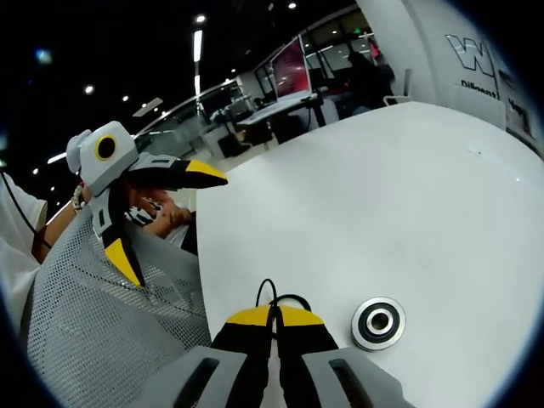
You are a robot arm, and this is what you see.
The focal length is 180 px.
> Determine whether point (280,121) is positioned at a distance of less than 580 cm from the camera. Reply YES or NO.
YES.
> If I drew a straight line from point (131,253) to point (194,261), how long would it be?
13.9 cm.
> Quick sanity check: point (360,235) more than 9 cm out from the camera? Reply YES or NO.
YES.
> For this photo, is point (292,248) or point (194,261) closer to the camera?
Point (292,248).
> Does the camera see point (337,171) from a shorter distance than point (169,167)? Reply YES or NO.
NO.
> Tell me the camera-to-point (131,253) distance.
11.9 cm.
